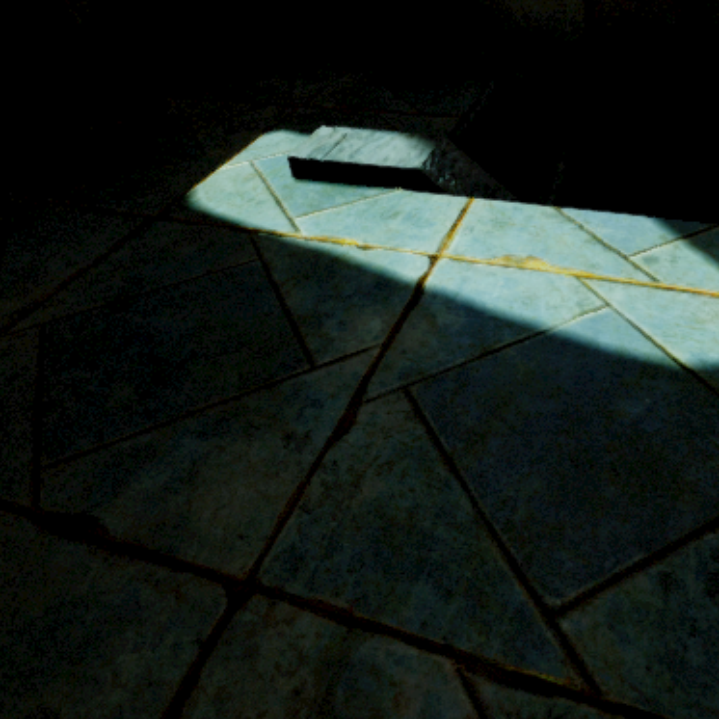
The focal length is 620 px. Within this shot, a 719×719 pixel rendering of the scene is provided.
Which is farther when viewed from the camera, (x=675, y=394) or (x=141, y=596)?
(x=675, y=394)

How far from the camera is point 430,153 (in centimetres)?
191

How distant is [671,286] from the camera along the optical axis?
1392 mm

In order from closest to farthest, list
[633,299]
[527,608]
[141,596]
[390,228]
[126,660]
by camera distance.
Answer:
[527,608] < [126,660] < [141,596] < [633,299] < [390,228]

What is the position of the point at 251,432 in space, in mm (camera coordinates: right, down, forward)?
(-205, 135, 1269)

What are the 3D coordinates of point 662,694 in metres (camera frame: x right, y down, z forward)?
(0.40, 0.44, 0.81)

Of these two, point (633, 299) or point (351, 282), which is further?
point (351, 282)

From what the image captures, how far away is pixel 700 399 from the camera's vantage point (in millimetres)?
1139

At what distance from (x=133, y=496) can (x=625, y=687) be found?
0.87m

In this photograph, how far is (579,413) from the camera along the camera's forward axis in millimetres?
1165

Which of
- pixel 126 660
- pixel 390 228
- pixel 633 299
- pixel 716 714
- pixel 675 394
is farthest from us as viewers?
pixel 390 228

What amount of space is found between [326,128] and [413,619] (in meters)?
1.72

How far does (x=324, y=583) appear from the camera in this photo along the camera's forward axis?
1015 millimetres

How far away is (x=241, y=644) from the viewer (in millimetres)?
971

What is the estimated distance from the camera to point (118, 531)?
116 centimetres

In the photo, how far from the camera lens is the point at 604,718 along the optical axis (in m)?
0.81

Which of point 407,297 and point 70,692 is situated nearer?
point 70,692

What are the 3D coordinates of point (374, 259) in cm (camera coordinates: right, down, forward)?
(5, -28, 165)

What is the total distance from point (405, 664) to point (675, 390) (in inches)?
28.1

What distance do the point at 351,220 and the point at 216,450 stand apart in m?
0.85

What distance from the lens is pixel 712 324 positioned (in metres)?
1.28

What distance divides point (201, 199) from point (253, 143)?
0.43 metres

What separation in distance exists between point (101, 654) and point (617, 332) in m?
1.10
